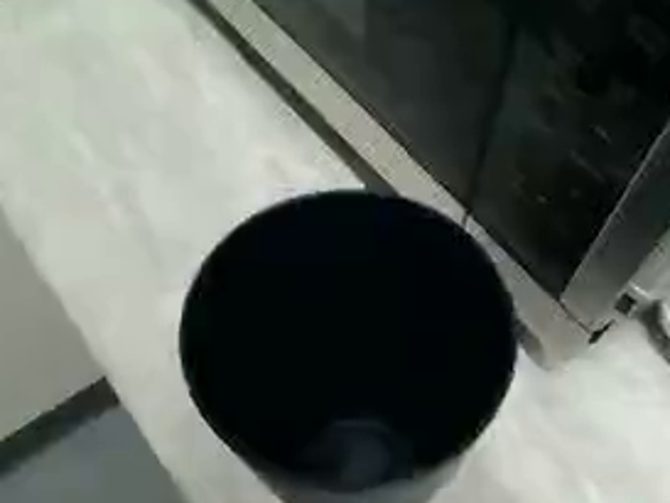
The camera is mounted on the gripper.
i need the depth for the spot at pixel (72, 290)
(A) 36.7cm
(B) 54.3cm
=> A
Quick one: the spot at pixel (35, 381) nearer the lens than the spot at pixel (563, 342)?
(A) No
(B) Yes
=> A
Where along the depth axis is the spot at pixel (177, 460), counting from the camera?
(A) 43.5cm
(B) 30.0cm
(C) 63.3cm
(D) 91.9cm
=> B
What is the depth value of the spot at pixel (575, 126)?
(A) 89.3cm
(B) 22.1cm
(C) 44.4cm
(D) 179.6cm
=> B
